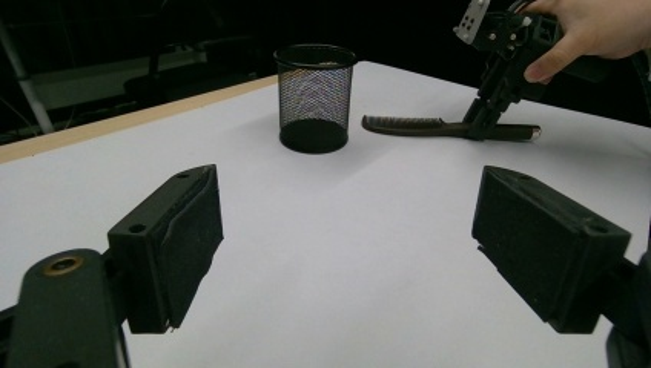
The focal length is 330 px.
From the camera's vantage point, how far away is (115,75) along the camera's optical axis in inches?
59.11

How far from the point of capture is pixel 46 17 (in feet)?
4.723

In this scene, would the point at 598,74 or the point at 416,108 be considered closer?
the point at 598,74

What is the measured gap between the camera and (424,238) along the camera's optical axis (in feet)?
0.895

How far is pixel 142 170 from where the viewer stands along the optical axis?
1.108 feet

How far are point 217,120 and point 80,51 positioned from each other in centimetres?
158.0

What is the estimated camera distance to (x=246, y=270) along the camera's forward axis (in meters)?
0.238

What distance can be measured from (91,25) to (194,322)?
1.839m

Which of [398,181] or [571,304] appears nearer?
[571,304]

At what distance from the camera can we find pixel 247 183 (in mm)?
327

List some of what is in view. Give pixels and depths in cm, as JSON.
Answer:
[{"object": "cup", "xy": [315, 95], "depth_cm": 34.0}, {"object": "comb", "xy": [407, 124], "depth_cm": 42.1}]

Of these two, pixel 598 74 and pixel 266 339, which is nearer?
pixel 266 339

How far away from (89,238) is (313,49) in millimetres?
292

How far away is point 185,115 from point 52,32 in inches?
61.55

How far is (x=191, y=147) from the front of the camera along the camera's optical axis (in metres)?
0.381

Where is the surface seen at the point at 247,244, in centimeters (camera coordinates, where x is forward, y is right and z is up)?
(26.0, -6.0, -4.7)

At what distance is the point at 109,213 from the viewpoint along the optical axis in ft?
0.925

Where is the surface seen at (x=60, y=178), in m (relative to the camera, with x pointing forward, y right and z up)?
(0.320, -0.256, 0.005)
